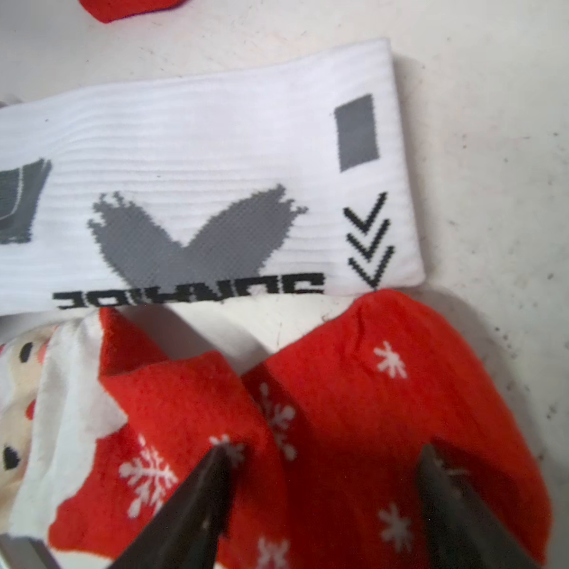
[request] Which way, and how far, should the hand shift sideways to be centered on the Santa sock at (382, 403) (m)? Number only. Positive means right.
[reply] 0.016
